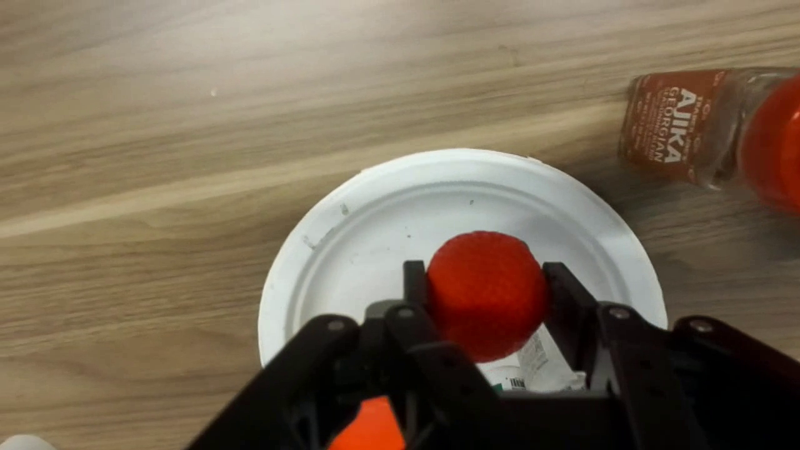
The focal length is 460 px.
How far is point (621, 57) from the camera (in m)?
0.220
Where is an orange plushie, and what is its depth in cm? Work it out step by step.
Position in the image: (488, 316)
Endpoints: (456, 236), (517, 350)
Size in the image = sqrt((517 - 456)^2 + (350 - 236)^2) = 129 px
Real size ≈ 4.4 cm
Distance = focal length * real size / size in the image = 460 * 4.4 / 129 = 15.7 cm
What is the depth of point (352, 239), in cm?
24.8
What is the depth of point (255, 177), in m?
0.247
